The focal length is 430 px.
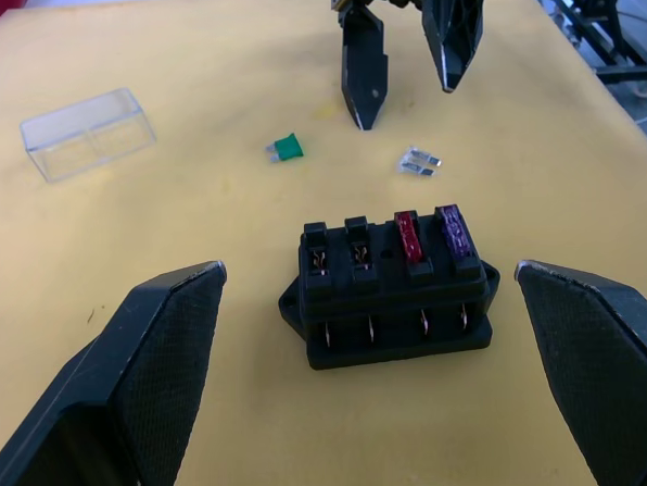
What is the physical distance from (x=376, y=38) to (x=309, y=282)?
0.178 meters

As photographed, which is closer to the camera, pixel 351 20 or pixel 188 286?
pixel 188 286

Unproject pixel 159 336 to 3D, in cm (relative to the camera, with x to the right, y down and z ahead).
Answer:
(-2.7, 1.5, 7.0)

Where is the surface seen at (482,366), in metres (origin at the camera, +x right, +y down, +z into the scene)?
(0.054, 0.042, 0.145)

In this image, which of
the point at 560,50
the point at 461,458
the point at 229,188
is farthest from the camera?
the point at 560,50

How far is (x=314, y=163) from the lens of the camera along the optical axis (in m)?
0.221

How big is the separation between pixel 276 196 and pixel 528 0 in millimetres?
287

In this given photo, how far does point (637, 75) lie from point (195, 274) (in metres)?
1.289

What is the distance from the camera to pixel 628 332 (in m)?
0.066

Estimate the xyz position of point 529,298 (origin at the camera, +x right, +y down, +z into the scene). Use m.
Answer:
(0.048, 0.013, 0.099)

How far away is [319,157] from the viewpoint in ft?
0.737

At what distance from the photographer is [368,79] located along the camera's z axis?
0.801ft

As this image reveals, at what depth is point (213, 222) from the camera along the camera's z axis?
19.9 cm

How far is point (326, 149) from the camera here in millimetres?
228

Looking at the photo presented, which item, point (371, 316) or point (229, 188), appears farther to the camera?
point (229, 188)

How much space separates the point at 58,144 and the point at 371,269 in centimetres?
19.7

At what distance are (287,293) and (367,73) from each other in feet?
0.484

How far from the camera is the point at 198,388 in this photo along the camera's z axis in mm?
85

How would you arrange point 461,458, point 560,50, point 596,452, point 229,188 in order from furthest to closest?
point 560,50
point 229,188
point 461,458
point 596,452

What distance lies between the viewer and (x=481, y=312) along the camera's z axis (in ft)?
0.460

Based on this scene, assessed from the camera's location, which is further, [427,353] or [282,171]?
[282,171]

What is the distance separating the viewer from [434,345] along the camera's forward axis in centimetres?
14.4

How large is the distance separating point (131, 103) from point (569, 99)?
261 mm
